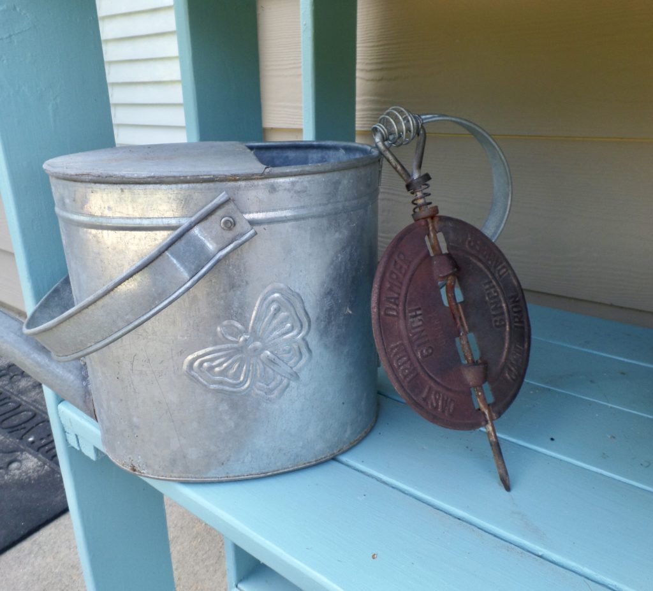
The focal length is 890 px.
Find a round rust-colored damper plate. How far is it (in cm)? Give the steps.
Pixel: (434, 324)
Opposite edges: (425, 222), (471, 428)
Apparent size = √((471 − 425)² + (428 − 222)²) = 211 px
Actual size ≈ 14.4 cm
Depth = focal length × actual size ÷ apparent size = 890 × 14.4 ÷ 211 = 60.7 cm
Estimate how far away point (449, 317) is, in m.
0.610
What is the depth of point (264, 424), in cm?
60.8
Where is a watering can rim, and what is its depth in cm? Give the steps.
Pixel: (210, 173)
Opposite edges: (46, 168), (380, 155)
Apparent size = √((380 − 46)² + (168 − 155)²) = 334 px
Actual size ≈ 21.4 cm
Depth = focal length × actual size ÷ apparent size = 890 × 21.4 ÷ 334 = 57.0 cm
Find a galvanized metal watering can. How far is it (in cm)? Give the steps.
Pixel: (224, 298)
Opposite edges: (45, 380), (502, 155)
Apparent size = √((502 − 45)² + (380 − 155)²) = 509 px
Actual size ≈ 33.9 cm
Depth = focal length × actual size ÷ apparent size = 890 × 33.9 ÷ 509 = 59.3 cm
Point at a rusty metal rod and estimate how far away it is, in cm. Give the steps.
Pixel: (471, 360)
Opposite edges: (430, 217), (509, 491)
Apparent size = √((509 − 430)² + (491 − 217)²) = 285 px
Actual size ≈ 19.5 cm
Depth = focal length × actual size ÷ apparent size = 890 × 19.5 ÷ 285 = 60.9 cm
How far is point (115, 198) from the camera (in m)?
0.557
